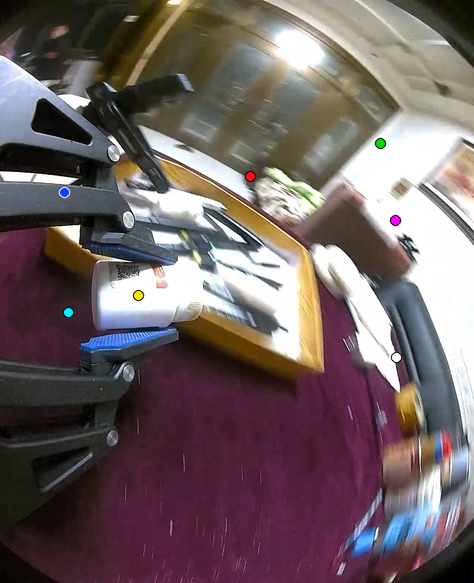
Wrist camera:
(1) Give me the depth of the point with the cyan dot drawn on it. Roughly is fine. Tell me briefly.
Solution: Around 15 cm.
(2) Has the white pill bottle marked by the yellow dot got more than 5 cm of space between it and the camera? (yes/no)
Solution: Yes.
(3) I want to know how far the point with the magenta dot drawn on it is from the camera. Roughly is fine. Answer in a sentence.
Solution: The camera is 169 cm from the point with the magenta dot drawn on it.
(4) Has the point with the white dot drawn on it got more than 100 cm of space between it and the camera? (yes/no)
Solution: No.
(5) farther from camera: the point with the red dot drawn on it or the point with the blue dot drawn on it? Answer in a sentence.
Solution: The point with the red dot drawn on it, by depth.
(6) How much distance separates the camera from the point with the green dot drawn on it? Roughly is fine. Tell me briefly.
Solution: Around 209 cm.
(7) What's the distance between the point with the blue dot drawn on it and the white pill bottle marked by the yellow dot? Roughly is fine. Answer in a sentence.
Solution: My estimate is 6 cm.
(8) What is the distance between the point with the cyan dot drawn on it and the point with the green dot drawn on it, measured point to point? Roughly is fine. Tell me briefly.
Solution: approx 370 cm
